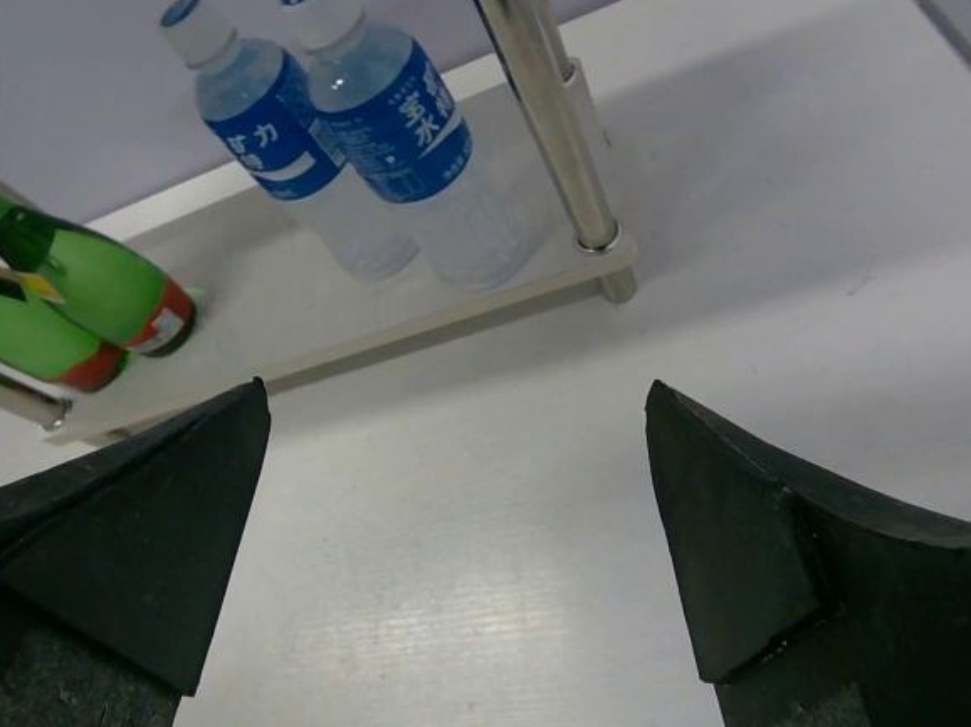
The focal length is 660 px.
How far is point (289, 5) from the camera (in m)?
0.280
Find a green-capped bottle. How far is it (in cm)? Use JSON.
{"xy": [96, 281], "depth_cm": 45.3}
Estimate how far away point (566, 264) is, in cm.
41.5
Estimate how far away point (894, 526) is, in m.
0.071
